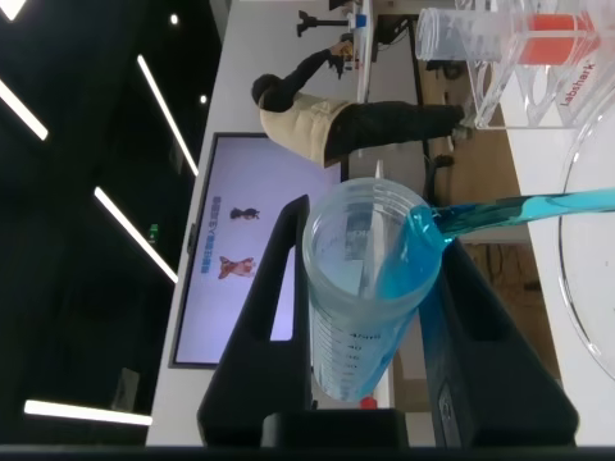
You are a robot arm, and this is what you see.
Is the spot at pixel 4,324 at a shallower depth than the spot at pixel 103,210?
Yes
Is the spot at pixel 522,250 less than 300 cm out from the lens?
Yes
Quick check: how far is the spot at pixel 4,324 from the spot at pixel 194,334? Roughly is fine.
The straight-line distance between the spot at pixel 4,324 and the spot at pixel 194,334 is 147 cm.
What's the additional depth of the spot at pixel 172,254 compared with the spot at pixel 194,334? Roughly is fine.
The depth of the spot at pixel 172,254 minus the depth of the spot at pixel 194,334 comes out to 168 cm.
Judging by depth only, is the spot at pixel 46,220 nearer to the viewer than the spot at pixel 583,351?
No
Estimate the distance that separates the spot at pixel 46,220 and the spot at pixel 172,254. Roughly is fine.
The segment joining the spot at pixel 46,220 and the spot at pixel 172,254 has a length of 128 cm.
